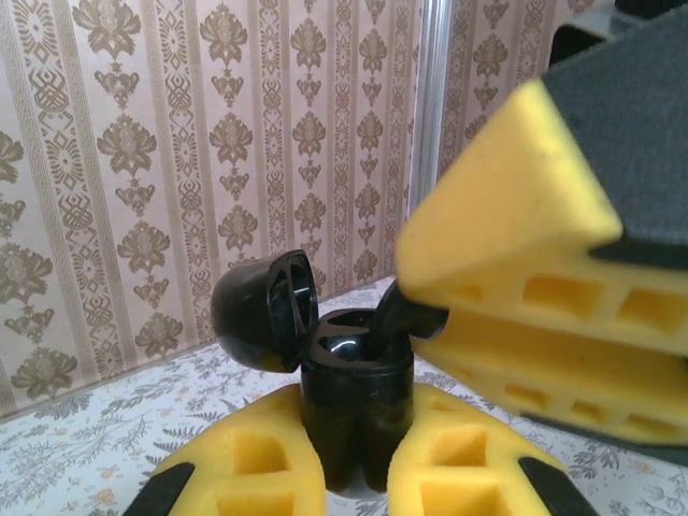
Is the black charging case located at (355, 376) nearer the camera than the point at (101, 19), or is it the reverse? The black charging case located at (355, 376) is nearer the lens.
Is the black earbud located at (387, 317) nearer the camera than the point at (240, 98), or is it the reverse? The black earbud located at (387, 317) is nearer the lens.
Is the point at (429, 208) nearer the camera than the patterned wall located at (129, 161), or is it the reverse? The point at (429, 208) is nearer the lens.
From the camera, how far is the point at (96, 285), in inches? 21.2 inches or so.
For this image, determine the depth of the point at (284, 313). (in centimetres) The camera is 7.4 centimetres from the point at (284, 313).
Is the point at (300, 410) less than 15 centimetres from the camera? yes
